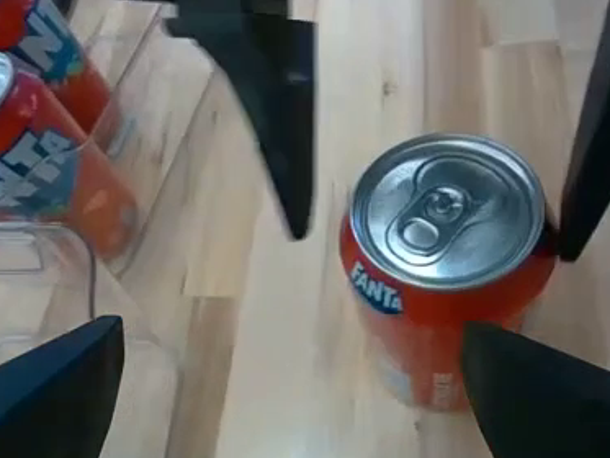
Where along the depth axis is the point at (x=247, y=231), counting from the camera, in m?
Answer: Roughly 0.320m
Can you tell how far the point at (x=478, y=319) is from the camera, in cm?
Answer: Roughly 16.0cm
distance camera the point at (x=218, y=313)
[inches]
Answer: Roughly 11.6in
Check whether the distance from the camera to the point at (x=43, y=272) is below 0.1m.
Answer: No
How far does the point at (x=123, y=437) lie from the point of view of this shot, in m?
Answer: Roughly 0.267m
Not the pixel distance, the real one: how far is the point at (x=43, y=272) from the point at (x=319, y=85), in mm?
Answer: Roughly 226mm
